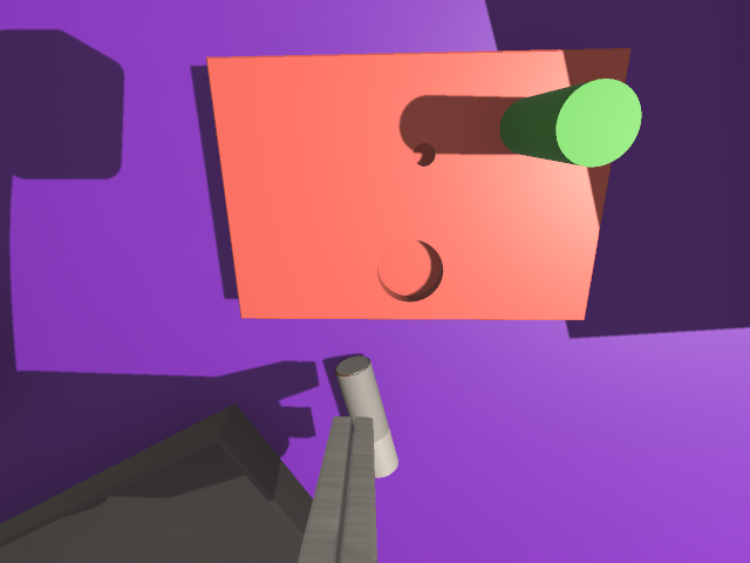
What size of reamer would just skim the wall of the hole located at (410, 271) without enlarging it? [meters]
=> 0.021 meters
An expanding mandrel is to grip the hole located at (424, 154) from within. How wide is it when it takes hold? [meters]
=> 0.007 meters
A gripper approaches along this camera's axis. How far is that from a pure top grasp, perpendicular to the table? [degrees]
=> 20°
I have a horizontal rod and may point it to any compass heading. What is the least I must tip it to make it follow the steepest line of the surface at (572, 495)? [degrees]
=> 0°
